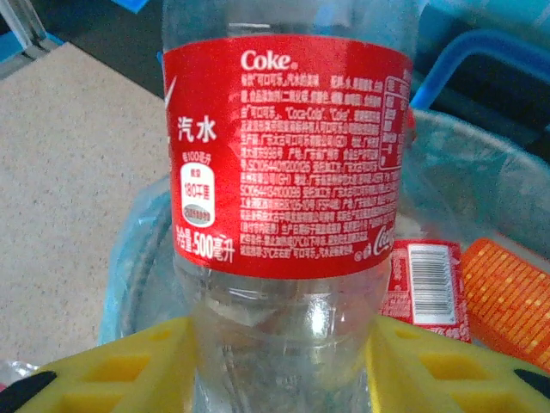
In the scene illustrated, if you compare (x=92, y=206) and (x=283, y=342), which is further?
(x=92, y=206)

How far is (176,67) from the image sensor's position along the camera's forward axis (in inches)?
2.74

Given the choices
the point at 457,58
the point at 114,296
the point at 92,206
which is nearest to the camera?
the point at 114,296

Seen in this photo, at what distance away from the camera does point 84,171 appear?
47.8cm

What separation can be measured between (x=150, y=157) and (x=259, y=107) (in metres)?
0.48

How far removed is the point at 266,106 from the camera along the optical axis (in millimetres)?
61

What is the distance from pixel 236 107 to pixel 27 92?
636 millimetres

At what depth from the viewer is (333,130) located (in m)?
0.06

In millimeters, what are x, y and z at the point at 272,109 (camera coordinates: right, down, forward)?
(-1, -18, 61)

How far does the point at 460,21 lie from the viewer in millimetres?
251

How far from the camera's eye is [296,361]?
0.253 ft

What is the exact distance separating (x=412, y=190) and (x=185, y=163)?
0.649 feet

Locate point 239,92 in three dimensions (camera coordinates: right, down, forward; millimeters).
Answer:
(-7, -22, 62)

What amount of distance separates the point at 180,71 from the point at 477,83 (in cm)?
28.9

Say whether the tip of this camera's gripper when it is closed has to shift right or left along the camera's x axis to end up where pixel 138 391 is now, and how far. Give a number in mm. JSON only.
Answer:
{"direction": "left", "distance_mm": 25}

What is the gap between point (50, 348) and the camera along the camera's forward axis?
36.9cm

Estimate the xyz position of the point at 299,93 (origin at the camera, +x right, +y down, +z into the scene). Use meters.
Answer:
(0.004, -0.021, 0.060)

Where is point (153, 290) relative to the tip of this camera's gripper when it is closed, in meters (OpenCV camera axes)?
(-0.054, 0.000, 0.052)

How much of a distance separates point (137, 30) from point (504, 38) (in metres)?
0.44

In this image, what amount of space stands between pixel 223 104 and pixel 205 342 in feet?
0.18

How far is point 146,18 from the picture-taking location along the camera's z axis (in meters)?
0.44

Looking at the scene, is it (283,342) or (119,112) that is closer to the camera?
(283,342)

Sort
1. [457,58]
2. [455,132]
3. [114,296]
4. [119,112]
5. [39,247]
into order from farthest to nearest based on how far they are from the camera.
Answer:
[119,112]
[39,247]
[457,58]
[455,132]
[114,296]

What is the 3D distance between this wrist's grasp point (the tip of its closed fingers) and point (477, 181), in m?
0.18

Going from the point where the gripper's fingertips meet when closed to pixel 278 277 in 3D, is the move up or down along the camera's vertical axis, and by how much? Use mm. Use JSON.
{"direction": "up", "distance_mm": 21}

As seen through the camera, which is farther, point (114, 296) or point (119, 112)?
point (119, 112)

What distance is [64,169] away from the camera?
18.74 inches
